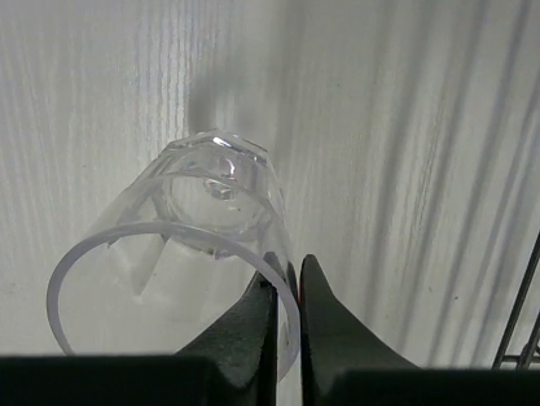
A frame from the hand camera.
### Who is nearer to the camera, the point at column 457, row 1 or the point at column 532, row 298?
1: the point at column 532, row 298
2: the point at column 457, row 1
2: the point at column 457, row 1

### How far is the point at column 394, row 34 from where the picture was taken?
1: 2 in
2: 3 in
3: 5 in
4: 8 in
4: 8 in

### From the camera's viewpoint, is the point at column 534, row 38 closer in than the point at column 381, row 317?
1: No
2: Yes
2: Yes

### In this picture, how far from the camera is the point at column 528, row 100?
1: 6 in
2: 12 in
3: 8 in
3: 8 in

